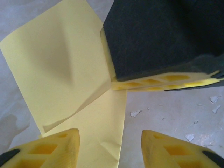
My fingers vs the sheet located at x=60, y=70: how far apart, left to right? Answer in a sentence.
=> My estimate is 1.9 inches left.
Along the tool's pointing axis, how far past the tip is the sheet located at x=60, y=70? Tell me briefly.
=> 2.0 inches in the pointing direction.
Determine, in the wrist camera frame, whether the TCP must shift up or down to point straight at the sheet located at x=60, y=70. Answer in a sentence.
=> Move up in the image.
